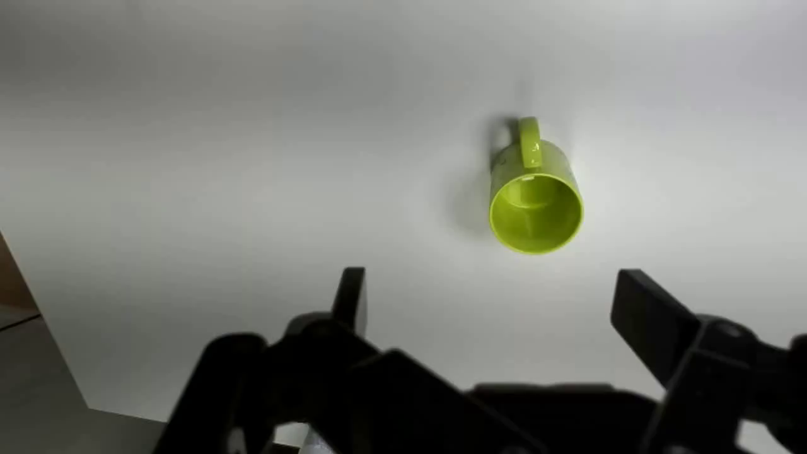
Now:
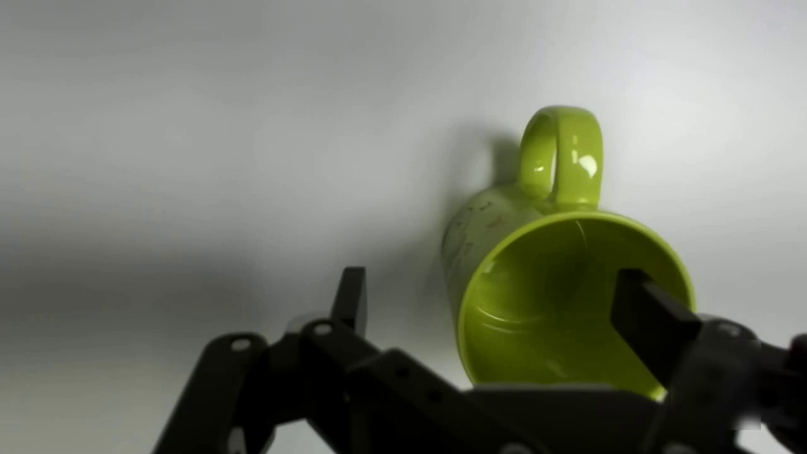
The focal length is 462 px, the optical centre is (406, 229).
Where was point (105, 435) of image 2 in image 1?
hidden
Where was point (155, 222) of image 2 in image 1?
[355, 183]
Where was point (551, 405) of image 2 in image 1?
on the gripper
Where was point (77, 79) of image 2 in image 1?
[311, 127]
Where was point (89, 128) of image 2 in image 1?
[320, 147]
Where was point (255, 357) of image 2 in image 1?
on the gripper
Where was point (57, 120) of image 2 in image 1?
[306, 146]
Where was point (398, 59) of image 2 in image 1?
[454, 92]
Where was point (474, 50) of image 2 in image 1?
[491, 80]
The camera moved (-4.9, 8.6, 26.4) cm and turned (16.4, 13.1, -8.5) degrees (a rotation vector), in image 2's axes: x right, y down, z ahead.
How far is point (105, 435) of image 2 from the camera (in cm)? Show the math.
Same point in image 1: hidden, so can't triangulate
Depth ~ 28.9 cm
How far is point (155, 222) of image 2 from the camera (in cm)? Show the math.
Same point in image 1: (355, 183)
Lens distortion: small
Corrected for the turn = (355, 183) rotated by (-16.4, -13.1, 8.5) degrees = (240, 302)
Disparity in x = 240 - 155 = 85 px
Pixels from centre = 240 - 406 = -166 px
Depth = (focal length * move right - pixels from centre * move ahead) / disparity = (462 * (-4.9) - (-166) * 26.4) / 85 = (-2263.8 - (-4382.4)) / 85 = 2118.6 / 85 = 24.9 cm
